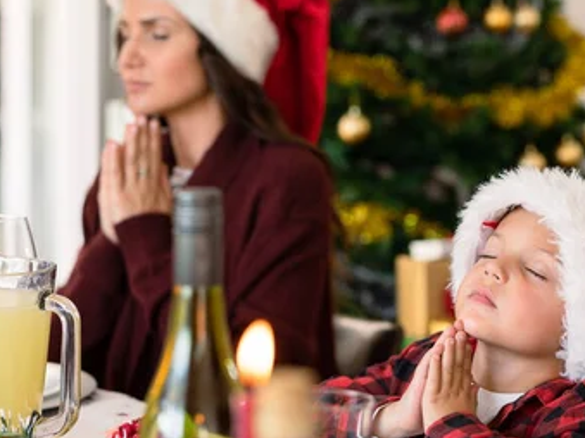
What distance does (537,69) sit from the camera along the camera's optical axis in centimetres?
373

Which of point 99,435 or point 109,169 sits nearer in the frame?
point 99,435

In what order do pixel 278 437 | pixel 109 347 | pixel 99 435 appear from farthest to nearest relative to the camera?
pixel 109 347
pixel 99 435
pixel 278 437

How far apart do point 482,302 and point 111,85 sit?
293 cm

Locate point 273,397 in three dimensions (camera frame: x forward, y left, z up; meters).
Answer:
(0.43, 0.01, -0.06)

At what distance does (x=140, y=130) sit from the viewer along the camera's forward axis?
213cm

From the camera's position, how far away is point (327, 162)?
215 centimetres

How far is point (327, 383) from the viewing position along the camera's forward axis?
129 cm

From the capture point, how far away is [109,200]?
207 cm

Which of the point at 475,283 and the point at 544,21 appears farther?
the point at 544,21

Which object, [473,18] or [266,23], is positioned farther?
[473,18]

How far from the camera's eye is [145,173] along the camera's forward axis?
2.08 meters

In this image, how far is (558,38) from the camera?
3756mm

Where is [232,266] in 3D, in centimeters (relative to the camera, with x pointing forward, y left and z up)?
(202, 10, -8)

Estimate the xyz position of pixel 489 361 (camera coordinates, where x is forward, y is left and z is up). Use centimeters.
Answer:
(129, -21, -15)

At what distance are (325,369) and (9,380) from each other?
98cm

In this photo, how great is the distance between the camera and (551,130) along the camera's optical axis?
12.2ft

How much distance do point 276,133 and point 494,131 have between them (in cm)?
169

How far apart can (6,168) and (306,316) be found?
256 centimetres

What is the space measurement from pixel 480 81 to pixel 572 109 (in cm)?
31

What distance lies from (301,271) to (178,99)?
1.27 feet

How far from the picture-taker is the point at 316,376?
1.96 meters

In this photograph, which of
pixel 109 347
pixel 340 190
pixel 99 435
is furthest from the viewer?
pixel 340 190
